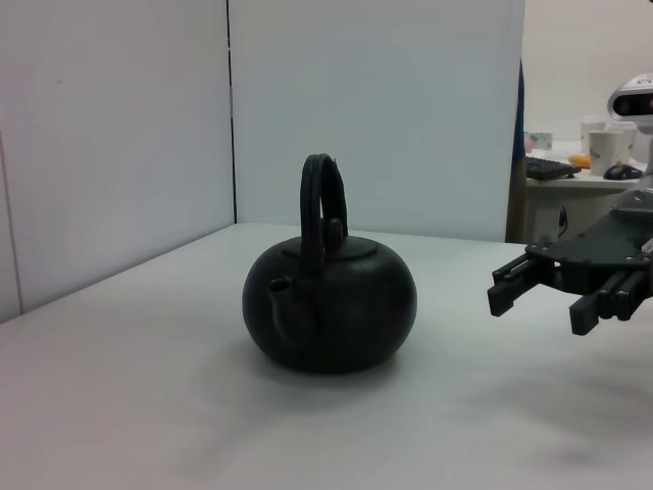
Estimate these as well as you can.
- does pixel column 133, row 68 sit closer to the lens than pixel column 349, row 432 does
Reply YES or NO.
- NO.
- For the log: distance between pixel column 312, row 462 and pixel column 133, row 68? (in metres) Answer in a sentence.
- My estimate is 0.516 metres.
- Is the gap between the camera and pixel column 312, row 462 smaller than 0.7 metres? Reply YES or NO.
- YES.
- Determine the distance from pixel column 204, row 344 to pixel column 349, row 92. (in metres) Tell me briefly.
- About 0.467 metres.
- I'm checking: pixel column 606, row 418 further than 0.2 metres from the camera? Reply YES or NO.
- YES.
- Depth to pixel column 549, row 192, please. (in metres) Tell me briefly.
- Estimated at 1.721 metres.
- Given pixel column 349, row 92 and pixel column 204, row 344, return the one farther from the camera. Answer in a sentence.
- It would be pixel column 349, row 92.
